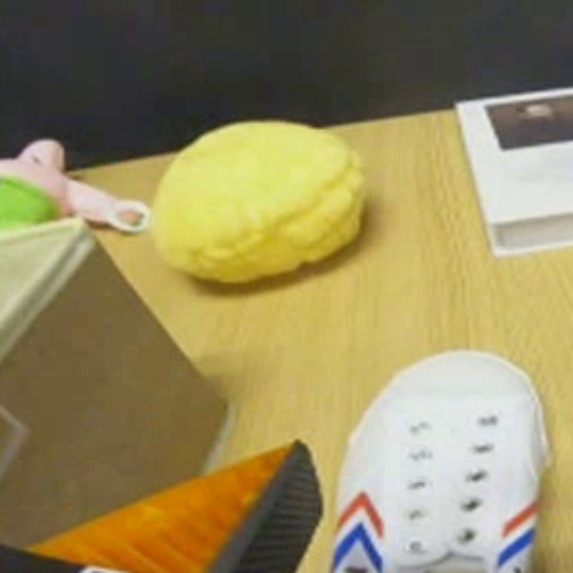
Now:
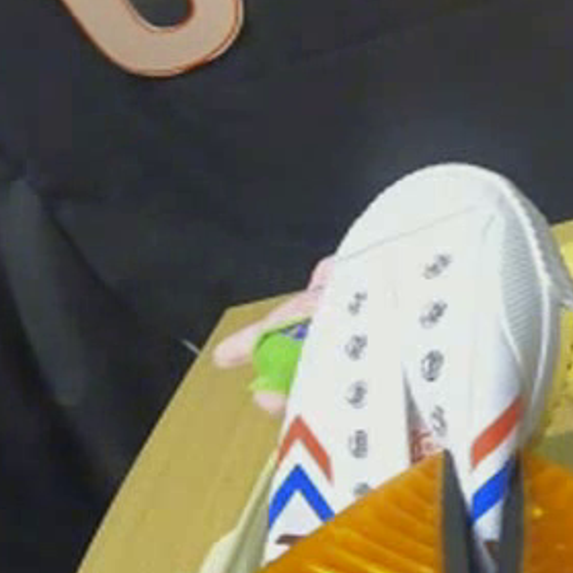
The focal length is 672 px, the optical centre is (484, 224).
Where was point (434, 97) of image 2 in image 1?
[183, 9]
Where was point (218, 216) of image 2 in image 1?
out of view
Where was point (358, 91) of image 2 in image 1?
out of view
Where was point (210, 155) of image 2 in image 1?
out of view
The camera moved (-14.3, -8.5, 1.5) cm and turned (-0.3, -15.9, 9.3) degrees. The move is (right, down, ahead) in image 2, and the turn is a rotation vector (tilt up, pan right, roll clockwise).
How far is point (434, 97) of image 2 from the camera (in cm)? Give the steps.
Match in image 1: (183, 9)
Lens distortion: too large to triangulate
Depth by eye ~ 81.2 cm
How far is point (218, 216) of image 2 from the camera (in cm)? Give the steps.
Match in image 1: out of view, so can't triangulate
Depth by eye ~ 95.9 cm
